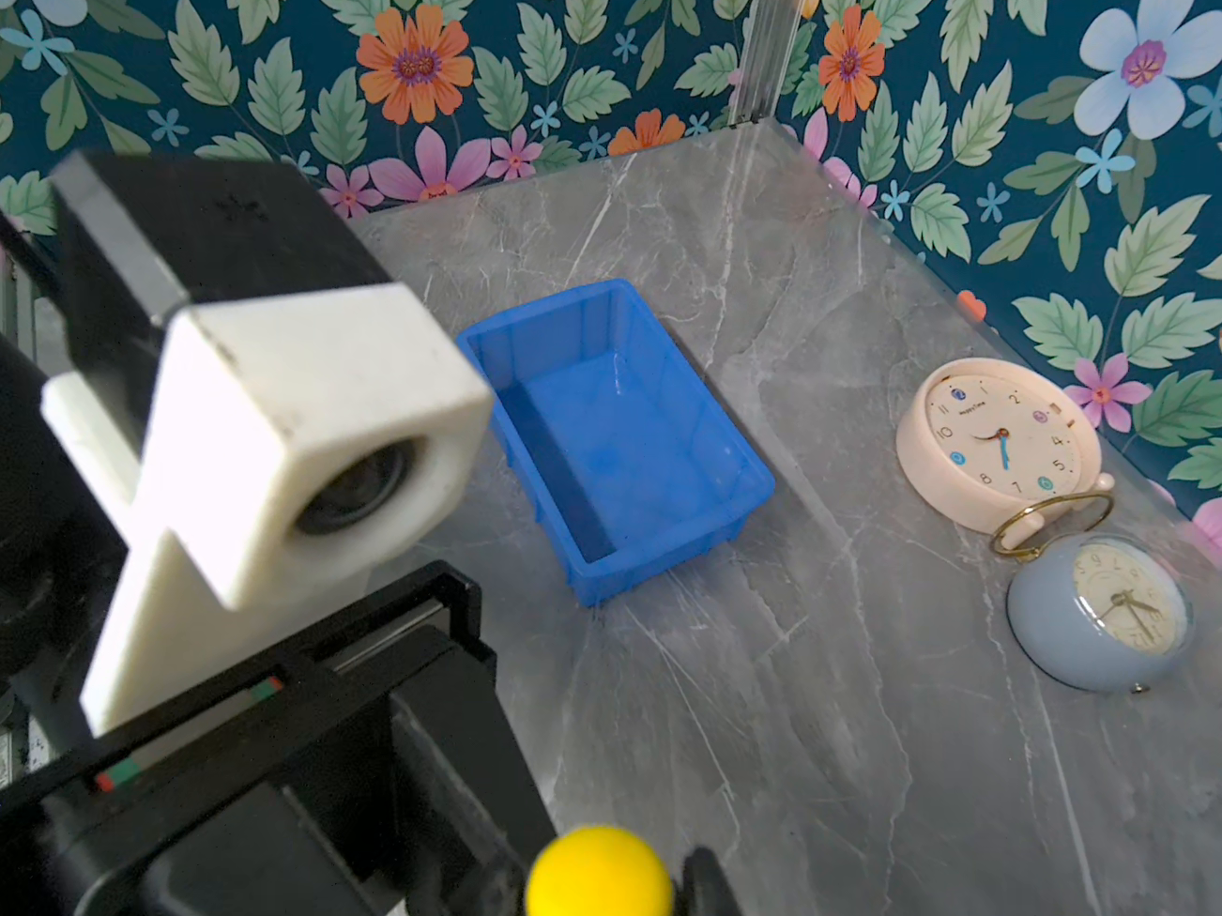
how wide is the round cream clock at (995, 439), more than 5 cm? yes
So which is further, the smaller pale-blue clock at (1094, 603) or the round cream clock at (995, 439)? the round cream clock
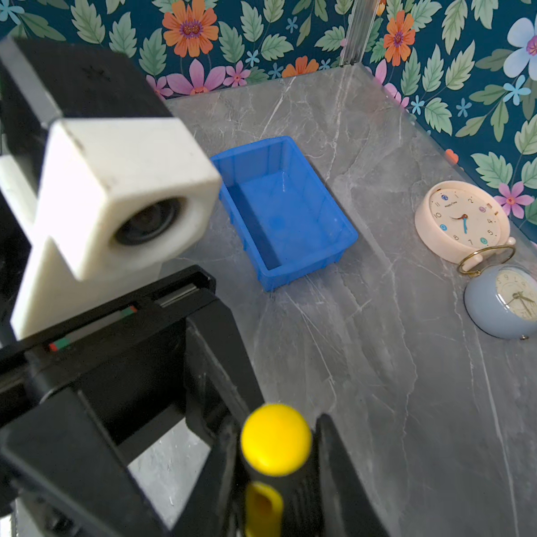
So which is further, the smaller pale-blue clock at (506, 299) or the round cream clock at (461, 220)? the round cream clock
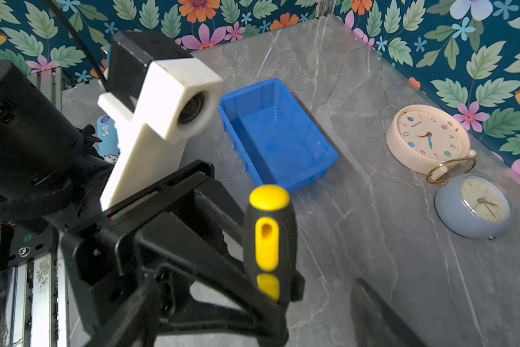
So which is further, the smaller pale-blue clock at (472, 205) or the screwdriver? the smaller pale-blue clock
